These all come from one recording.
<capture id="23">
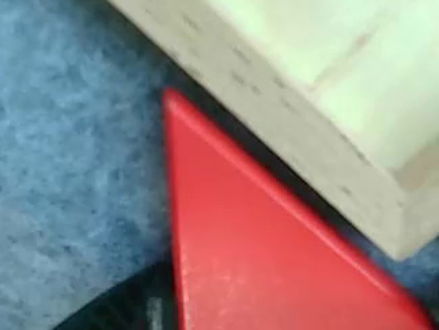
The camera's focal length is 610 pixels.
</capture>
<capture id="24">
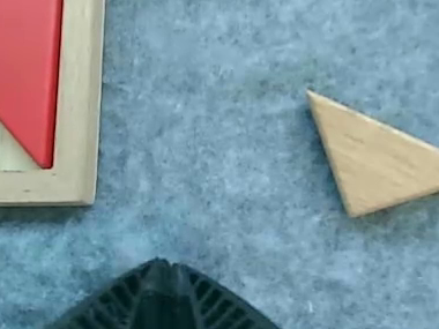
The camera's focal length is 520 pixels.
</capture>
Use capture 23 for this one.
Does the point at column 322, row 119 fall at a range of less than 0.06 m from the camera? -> No
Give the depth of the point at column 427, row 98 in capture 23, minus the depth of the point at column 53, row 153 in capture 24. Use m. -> -0.050 m
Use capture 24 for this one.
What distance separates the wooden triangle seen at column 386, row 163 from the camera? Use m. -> 0.128 m
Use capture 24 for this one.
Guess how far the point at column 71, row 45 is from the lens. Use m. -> 0.149 m
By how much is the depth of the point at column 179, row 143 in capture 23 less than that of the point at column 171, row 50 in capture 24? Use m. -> 0.059 m
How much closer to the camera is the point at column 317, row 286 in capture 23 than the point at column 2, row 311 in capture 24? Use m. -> 0.038 m
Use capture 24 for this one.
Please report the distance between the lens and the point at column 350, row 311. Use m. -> 0.131 m
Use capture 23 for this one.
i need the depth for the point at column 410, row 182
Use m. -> 0.096 m
